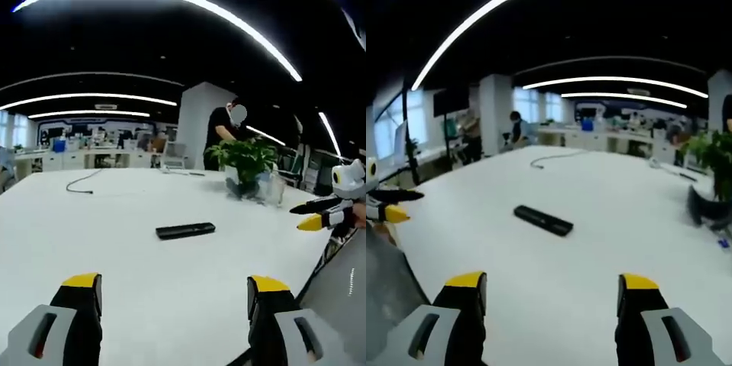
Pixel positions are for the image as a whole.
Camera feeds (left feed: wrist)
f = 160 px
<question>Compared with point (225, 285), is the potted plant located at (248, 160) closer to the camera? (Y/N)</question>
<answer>N</answer>
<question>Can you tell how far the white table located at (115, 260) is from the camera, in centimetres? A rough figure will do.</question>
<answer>25 centimetres</answer>
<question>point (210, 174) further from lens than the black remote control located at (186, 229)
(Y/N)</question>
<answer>Y</answer>
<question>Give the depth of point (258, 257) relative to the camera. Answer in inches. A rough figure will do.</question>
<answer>12 inches</answer>
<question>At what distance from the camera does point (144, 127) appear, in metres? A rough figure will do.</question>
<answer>4.97 metres</answer>
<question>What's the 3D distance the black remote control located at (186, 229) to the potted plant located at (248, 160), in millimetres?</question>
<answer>533 millimetres</answer>
